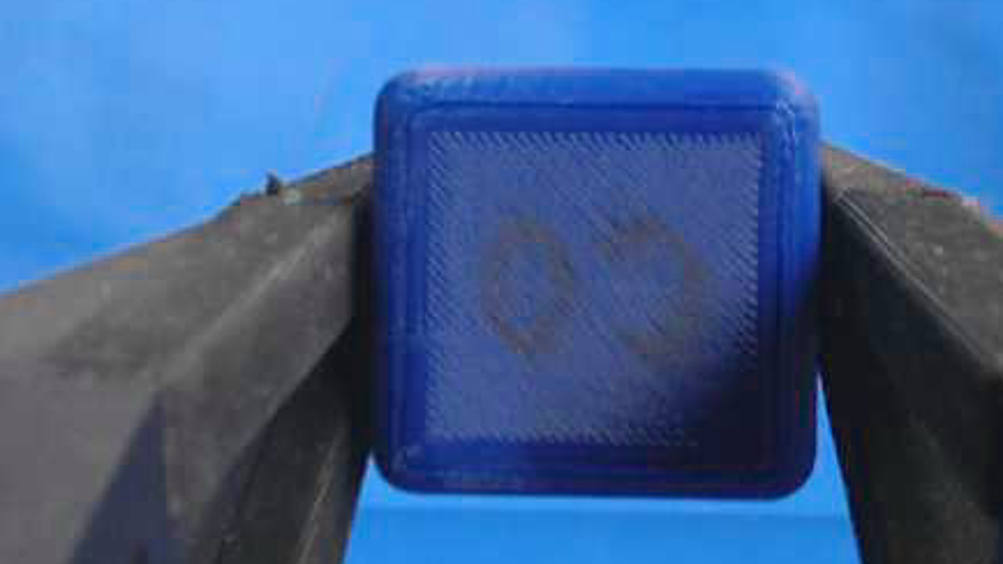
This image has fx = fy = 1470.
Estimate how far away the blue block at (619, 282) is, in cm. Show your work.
Real size ≈ 4.1 cm
Edge pixels: (373, 279), (812, 285)
Size in the image = √((812 - 373)² + (285 - 279)²) = 439 px
Distance = focal length · real size / size in the image = 1470 · 4.1 / 439 = 13.7 cm
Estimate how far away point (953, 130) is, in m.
0.51
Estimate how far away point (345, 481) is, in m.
0.14
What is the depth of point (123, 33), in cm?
54.6
